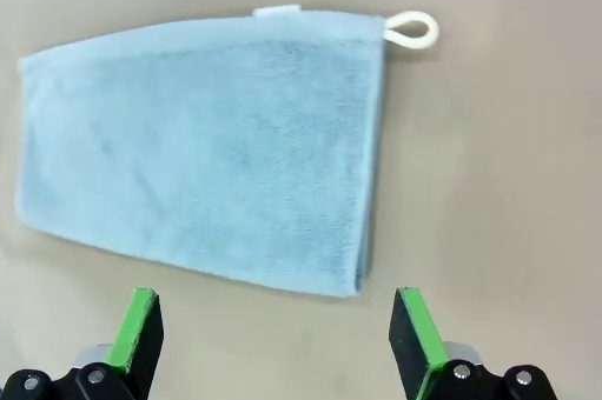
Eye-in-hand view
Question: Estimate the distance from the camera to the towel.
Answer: about 297 millimeters

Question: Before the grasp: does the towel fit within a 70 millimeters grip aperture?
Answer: no

